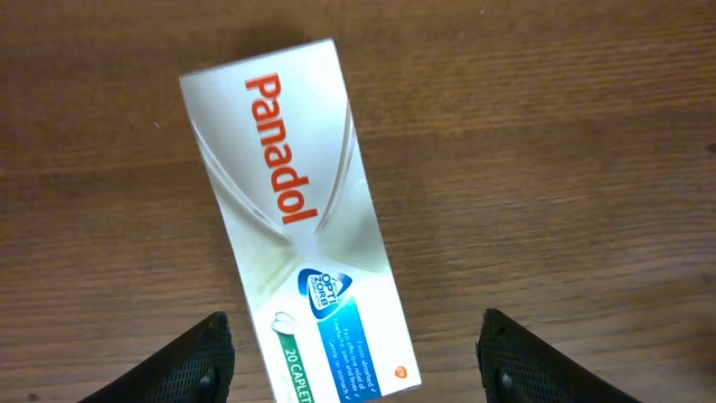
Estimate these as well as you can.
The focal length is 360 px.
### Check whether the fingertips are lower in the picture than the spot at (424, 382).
Nope.

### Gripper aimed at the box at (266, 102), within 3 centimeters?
nope

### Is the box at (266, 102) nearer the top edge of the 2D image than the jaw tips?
Yep.

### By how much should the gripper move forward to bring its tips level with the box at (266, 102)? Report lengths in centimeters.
I'd say 4.8 centimeters.

